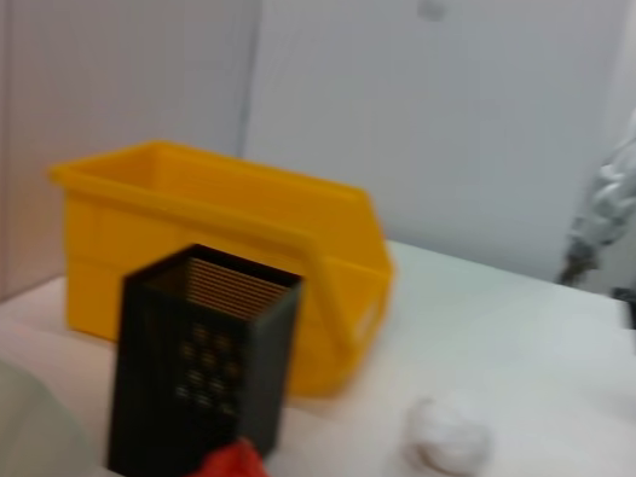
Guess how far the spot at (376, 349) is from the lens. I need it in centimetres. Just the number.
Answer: 57.8
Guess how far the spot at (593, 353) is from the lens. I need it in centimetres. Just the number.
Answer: 64.0
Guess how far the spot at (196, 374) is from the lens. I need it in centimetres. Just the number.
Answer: 35.6
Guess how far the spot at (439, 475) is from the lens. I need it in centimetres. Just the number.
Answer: 43.4
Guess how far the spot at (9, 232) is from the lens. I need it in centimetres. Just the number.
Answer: 54.2
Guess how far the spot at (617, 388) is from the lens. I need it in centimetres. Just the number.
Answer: 58.3
